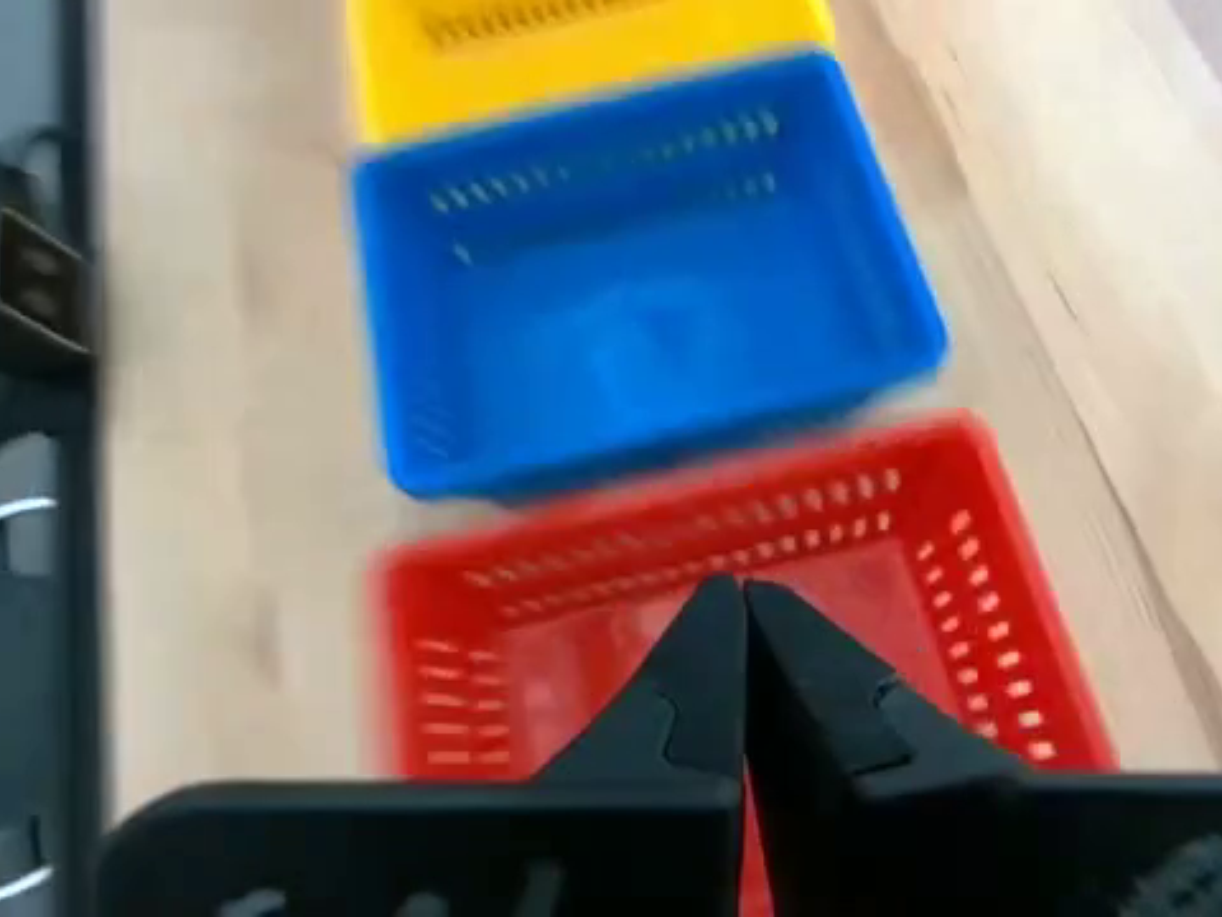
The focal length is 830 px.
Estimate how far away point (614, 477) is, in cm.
25.1
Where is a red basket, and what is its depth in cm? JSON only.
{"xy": [871, 520], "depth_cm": 25.2}
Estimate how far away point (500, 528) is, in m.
0.221
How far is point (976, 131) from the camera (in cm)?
32.1
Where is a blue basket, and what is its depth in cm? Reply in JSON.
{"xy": [653, 296], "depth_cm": 29.9}
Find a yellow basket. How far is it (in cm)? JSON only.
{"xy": [464, 62], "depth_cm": 33.4}
